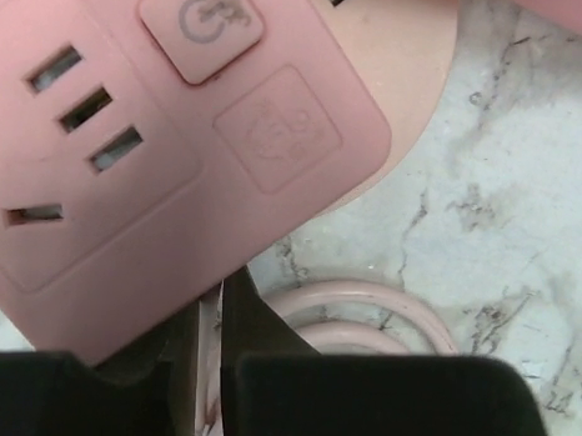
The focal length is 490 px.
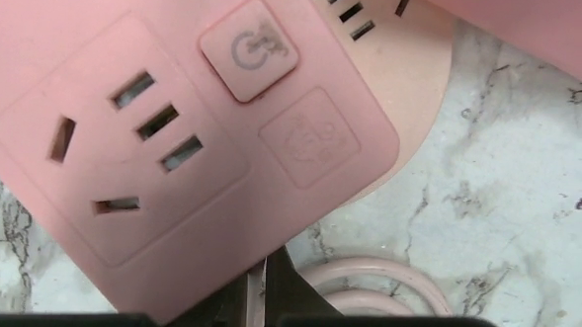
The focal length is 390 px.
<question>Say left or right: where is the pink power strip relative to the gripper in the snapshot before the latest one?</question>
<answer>left</answer>
